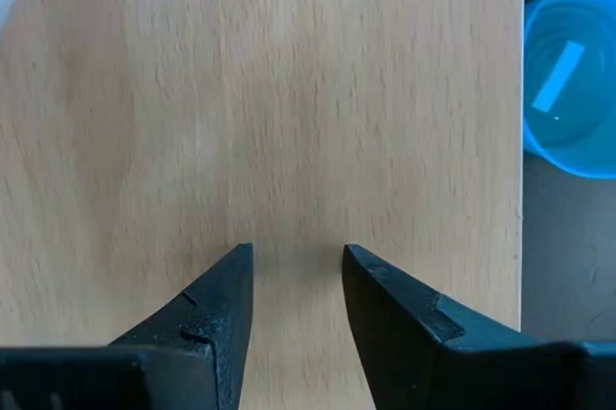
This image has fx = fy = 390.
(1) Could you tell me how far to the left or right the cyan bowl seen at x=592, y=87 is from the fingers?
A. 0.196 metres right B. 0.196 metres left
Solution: A
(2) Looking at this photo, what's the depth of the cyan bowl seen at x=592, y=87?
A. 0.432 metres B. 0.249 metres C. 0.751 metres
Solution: B
